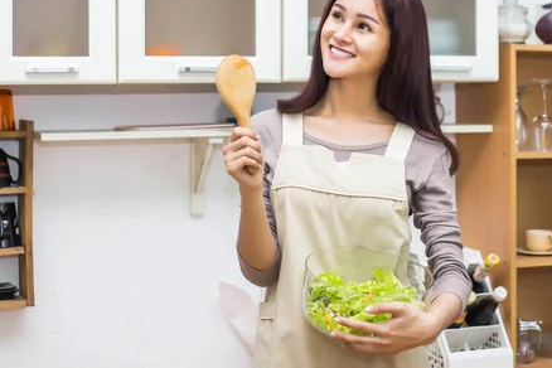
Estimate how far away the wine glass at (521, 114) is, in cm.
262.7
